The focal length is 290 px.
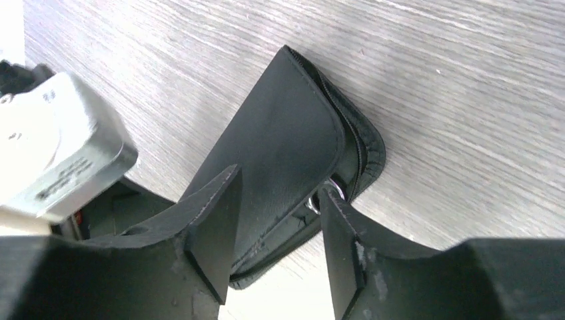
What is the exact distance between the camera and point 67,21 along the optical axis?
366 millimetres

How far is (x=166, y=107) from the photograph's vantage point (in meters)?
0.29

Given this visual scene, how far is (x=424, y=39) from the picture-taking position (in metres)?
0.16

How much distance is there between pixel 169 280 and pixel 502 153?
0.547ft

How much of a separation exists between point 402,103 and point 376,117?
0.69 inches

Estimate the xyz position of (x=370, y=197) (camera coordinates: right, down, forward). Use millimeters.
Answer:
(57, 24, 193)

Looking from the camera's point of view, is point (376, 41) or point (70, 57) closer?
point (376, 41)

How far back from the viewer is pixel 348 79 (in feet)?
0.61

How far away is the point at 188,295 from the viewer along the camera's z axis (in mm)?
72

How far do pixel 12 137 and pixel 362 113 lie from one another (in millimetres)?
166

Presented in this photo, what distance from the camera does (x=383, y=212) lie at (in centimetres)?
19.0

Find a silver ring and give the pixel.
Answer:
(340,189)

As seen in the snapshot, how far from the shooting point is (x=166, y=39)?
0.888 feet

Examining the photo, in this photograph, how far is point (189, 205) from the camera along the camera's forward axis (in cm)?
10.8

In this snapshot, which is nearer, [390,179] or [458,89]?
[458,89]

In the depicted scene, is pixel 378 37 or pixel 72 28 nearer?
pixel 378 37

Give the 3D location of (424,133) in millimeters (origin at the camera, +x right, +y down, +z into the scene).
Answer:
(82, -16, 167)

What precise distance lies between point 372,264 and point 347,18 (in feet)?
0.53
